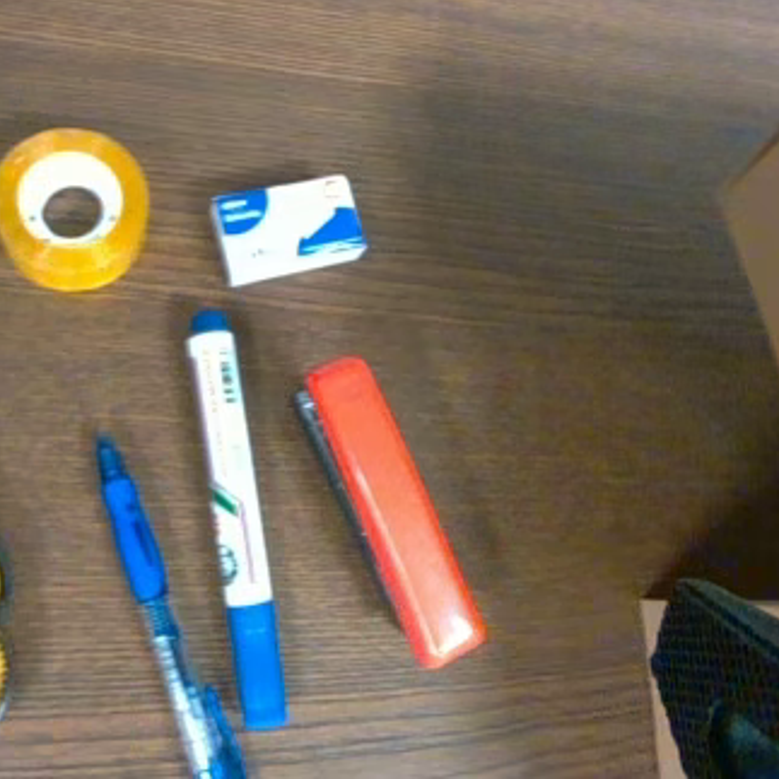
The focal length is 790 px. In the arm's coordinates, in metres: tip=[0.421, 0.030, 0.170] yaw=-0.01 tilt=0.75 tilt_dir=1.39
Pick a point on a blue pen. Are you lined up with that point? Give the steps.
Blue pen: pixel (196, 722)
Spot straight below the gripper: (199, 592)
Error right in the image ~ 0.000 m
Error up in the image ~ -0.040 m
Image right, in the arm's axes = (cos(yaw), sin(yaw)) = (cos(-0.01), sin(-0.01)) = (1.000, -0.010)
Image up, in the arm's axes = (-sin(yaw), cos(yaw)) = (0.010, 1.000)
Move = error right * image right + error up * image up = 0.000 * (1.000, -0.010) + (-0.040) * (0.010, 1.000) = (0.000, -0.040) m
Target = tip + move = (0.421, 0.030) + (0.000, -0.040) = (0.421, -0.010) m
Distance to move = sqrt(0.000**2 + (-0.040)**2) = 0.040 m
Lined up (within 0.02 m)? 0.040 >= 0.02, so no
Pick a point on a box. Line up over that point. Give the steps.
Box: pixel (288, 225)
Spot straight below the gripper: (199, 592)
Error right in the image ~ 0.027 m
Error up in the image ~ 0.130 m
Image right, in the arm's axes = (cos(yaw), sin(yaw)) = (cos(-0.01), sin(-0.01)) = (1.000, -0.010)
Image up, in the arm's axes = (-sin(yaw), cos(yaw)) = (0.010, 1.000)
Move = error right * image right + error up * image up = 0.027 * (1.000, -0.010) + 0.130 * (0.010, 1.000) = (0.028, 0.130) m
Target = tip + move = (0.421, 0.030) + (0.028, 0.130) = (0.449, 0.160) m
Distance to move = sqrt(0.028**2 + 0.130**2) = 0.133 m
Lined up to begin with (within 0.02 m)? 0.133 >= 0.02, so no
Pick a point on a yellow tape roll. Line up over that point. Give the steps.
Yellow tape roll: pixel (61, 160)
Spot straight below the gripper: (199, 592)
Error right in the image ~ -0.055 m
Error up in the image ~ 0.147 m
Image right, in the arm's axes = (cos(yaw), sin(yaw)) = (cos(-0.01), sin(-0.01)) = (1.000, -0.010)
Image up, in the arm's axes = (-sin(yaw), cos(yaw)) = (0.010, 1.000)
Move = error right * image right + error up * image up = -0.055 * (1.000, -0.010) + 0.147 * (0.010, 1.000) = (-0.054, 0.148) m
Target = tip + move = (0.421, 0.030) + (-0.054, 0.148) = (0.367, 0.178) m
Distance to move = sqrt((-0.054)**2 + 0.148**2) = 0.158 m
Lined up to begin with (within 0.02 m)? 0.158 >= 0.02, so no
